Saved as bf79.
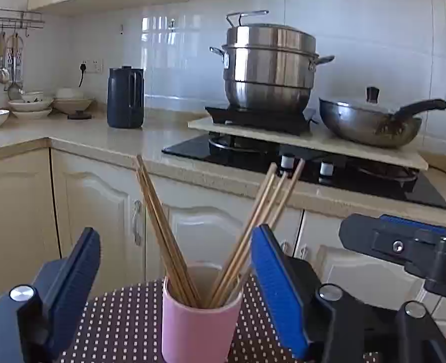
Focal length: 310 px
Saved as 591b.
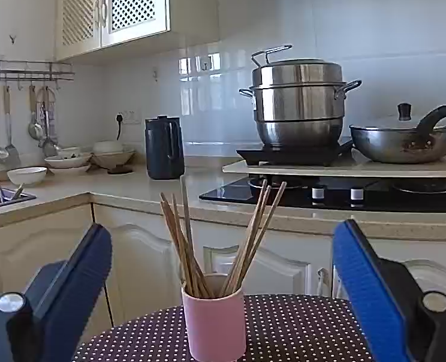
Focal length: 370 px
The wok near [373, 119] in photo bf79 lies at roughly 26.2in from the camera.
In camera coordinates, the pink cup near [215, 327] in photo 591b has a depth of 17.5in.
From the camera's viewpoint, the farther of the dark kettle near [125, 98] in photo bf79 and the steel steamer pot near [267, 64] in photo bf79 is the dark kettle.
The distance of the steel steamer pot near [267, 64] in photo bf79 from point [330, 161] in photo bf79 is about 11.8in.
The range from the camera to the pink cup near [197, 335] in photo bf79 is 10.7in.
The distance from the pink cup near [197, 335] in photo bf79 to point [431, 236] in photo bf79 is 9.2in.
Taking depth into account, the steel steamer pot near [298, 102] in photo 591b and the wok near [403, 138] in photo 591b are 12.0in apart.
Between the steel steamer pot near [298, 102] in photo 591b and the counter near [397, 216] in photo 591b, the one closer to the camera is the counter.
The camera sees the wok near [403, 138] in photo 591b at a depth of 30.8in.
